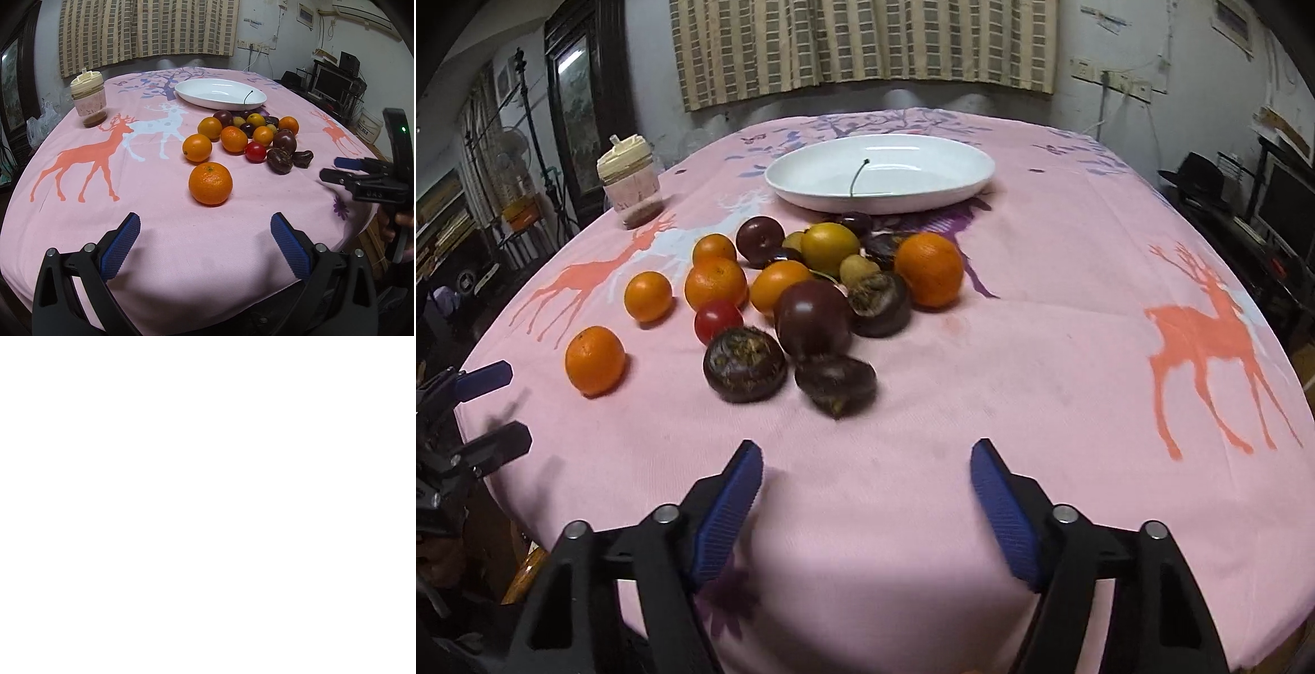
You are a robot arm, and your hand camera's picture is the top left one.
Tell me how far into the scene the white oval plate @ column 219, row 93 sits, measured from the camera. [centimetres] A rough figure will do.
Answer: Maybe 45 centimetres.
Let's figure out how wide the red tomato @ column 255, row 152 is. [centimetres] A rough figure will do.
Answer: My estimate is 3 centimetres.
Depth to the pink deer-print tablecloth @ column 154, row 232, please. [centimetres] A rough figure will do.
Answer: Looks like 14 centimetres.
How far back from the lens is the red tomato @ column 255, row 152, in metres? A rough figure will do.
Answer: Roughly 0.21 metres.
